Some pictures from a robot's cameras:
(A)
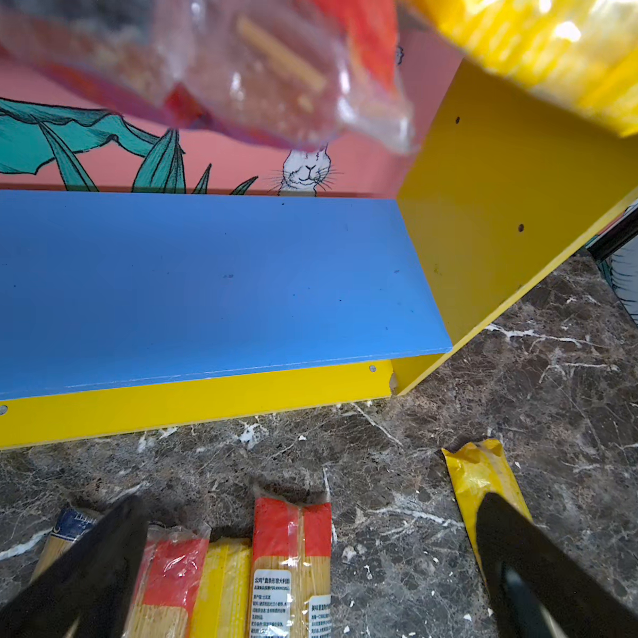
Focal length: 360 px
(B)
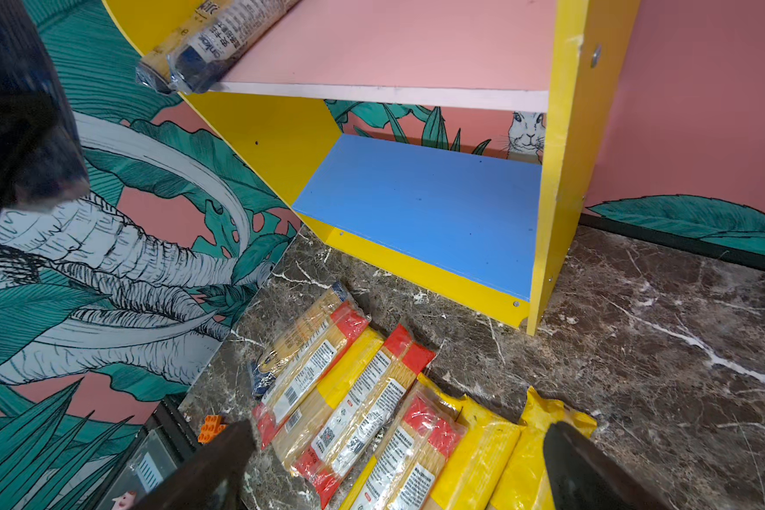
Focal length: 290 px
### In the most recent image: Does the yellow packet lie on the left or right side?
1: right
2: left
1

